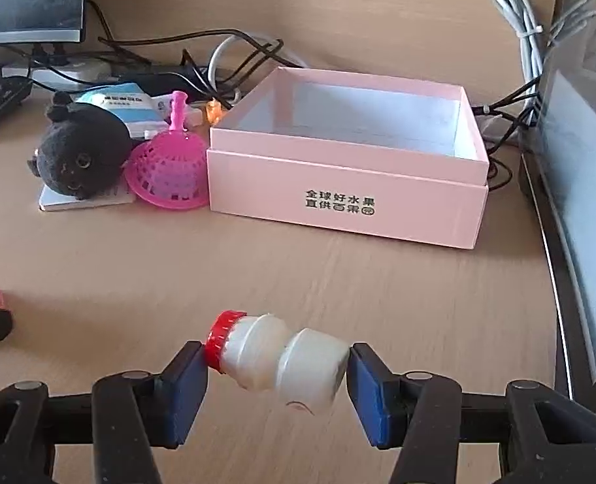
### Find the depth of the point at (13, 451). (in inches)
About 2.4in.

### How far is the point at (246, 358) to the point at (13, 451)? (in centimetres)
It comes to 7.0cm.

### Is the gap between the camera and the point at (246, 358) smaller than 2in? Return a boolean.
False

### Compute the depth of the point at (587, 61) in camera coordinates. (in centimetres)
Its depth is about 30.7cm.

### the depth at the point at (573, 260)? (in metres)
Roughly 0.278m from the viewpoint.

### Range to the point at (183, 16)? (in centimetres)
Maybe 57.2cm.

